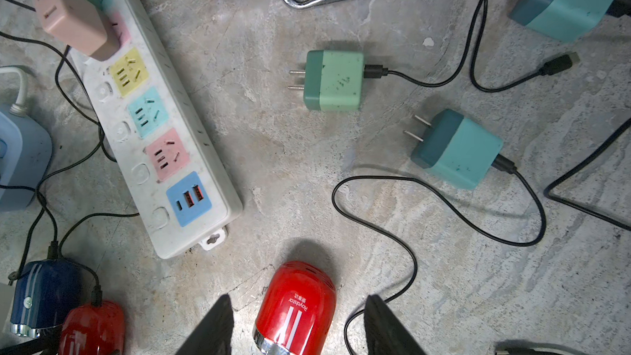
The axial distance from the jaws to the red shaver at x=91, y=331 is 2.9 in.
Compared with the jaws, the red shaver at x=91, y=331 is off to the left.
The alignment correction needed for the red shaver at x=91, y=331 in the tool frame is 7.5 in to the left and 5.3 in down.
